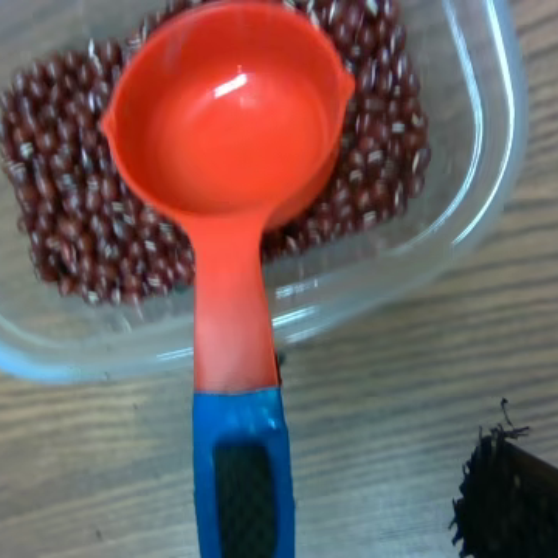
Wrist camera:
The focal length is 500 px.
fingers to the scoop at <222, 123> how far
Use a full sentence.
Distance from the claw tips to the scoop at <222, 123> is estimated at 9.8 cm.
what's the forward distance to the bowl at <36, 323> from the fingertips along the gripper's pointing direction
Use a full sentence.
Looking down the gripper's axis, the fingertips are behind the bowl at <36, 323> by 11.4 cm.
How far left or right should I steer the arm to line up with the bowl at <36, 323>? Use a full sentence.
Lining my fingers up with the bowl at <36, 323> takes a sideways move of 8.2 cm to the left.
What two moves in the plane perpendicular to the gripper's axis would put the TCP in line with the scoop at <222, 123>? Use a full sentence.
The in-plane displacement from the gripper axis to the scoop at <222, 123> amounts to 0.2 cm to the left and 5.0 cm up.
